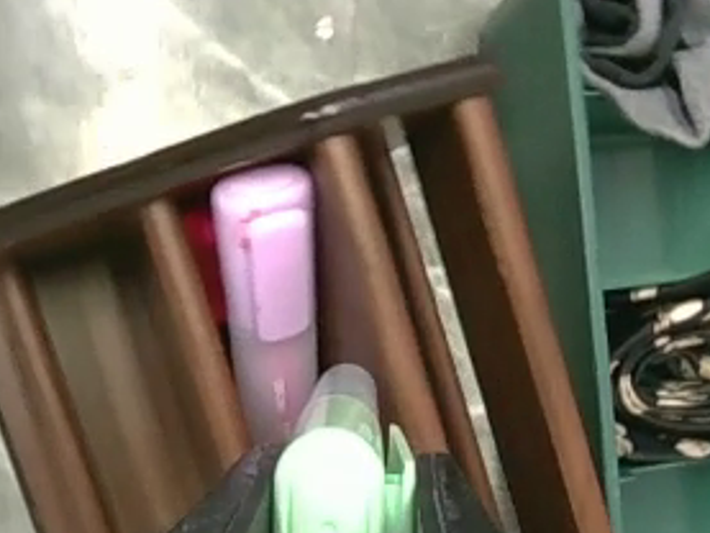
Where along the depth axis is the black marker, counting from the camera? No black marker visible
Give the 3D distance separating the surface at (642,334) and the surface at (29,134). Roughly 21.2 cm
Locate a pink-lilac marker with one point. (265,280)
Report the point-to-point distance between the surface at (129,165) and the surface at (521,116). Roughly 15.6 cm
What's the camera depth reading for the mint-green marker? Roughly 13.3 cm
